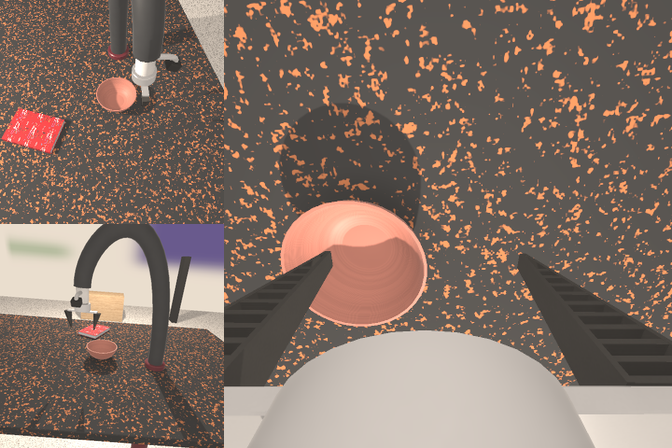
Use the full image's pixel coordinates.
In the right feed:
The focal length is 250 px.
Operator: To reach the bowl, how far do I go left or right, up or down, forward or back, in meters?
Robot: Move the gripper 0.079 m to the left, 0.092 m down and 0.154 m forward.
